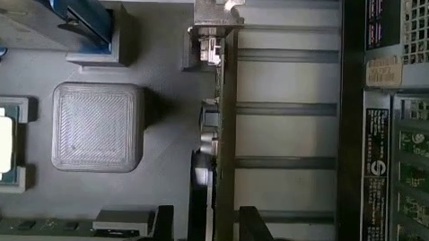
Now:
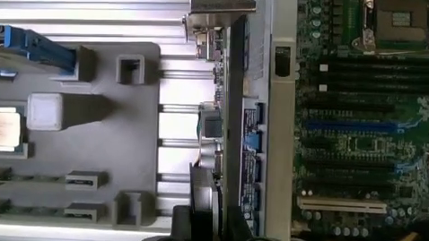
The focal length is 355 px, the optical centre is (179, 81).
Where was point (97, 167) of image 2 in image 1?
[141, 205]
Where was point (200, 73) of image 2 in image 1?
[302, 54]
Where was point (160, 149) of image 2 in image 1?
[236, 172]
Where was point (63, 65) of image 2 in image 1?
[95, 35]
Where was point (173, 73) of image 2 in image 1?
[260, 55]
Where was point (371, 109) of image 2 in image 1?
out of view
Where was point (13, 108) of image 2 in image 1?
[1, 109]
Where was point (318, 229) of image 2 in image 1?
out of view
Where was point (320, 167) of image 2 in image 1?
out of view
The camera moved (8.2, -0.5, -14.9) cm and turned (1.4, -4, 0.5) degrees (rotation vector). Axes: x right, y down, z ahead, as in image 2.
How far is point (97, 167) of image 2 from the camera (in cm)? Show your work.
Same point in image 1: (141, 205)
Lens distortion: small
Corrected for the turn = (141, 205) rotated by (-1.4, 4, -0.5) degrees = (167, 214)
Parallax in x = 167 - 97 = 70 px
Pixels from centre = 167 - 179 = -12 px
Depth = (focal length * move right - pixels from centre * move ahead) / parallax = (355 * 8.2 - (-12) * (-14.9)) / 70 = (2911 - 178.8) / 70 = 2732.2 / 70 = 39.0 cm
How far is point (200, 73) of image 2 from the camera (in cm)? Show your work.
Same point in image 1: (302, 54)
Lens distortion: small
Corrected for the turn = (302, 54) rotated by (-1.4, 4, -0.5) degrees = (330, 61)
Parallax in x = 330 - 200 = 130 px
Pixels from centre = 330 - 179 = 151 px
Depth = (focal length * move right - pixels from centre * move ahead) / parallax = (355 * 8.2 - 151 * (-14.9)) / 130 = (2911 - (-2249.9)) / 130 = 5160.9 / 130 = 39.7 cm
